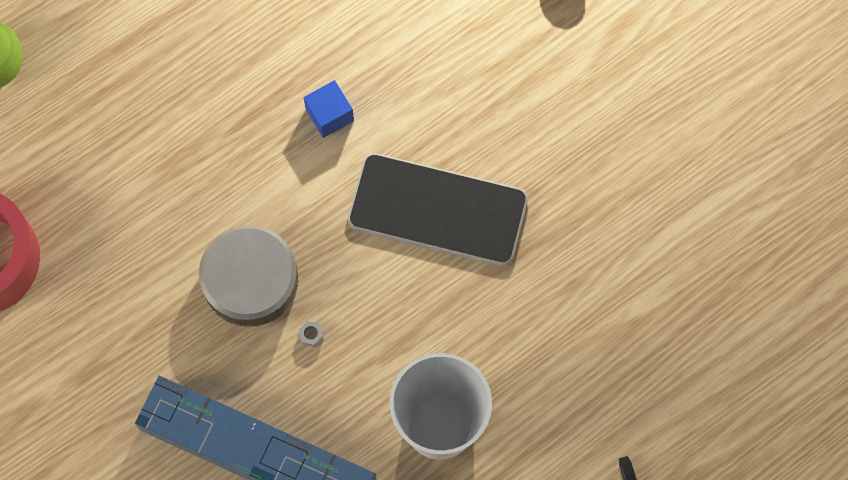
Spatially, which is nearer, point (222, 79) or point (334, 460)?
point (334, 460)

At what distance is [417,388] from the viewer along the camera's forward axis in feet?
5.402

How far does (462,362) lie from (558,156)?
0.251m

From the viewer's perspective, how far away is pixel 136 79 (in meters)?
1.768

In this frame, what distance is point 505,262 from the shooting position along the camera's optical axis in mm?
1713

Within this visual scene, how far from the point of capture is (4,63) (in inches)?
67.78

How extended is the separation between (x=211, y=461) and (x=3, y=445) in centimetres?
18.3

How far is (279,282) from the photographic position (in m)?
1.680

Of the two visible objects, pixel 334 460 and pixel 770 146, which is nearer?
pixel 334 460

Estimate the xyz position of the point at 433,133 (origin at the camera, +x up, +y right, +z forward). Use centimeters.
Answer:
(9.6, 0.9, 175.4)

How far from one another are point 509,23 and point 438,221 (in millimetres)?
203

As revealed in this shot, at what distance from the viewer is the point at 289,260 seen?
1.685 meters

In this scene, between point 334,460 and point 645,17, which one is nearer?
point 334,460

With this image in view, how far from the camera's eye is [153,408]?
1647 millimetres

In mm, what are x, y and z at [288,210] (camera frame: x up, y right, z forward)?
(26, -121, 1734)

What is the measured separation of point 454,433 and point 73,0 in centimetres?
53.5

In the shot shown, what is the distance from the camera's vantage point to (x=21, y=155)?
1748mm

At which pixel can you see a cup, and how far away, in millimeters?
[440, 405], 1682 millimeters

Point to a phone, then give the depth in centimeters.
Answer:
[438,209], 172.6 centimeters
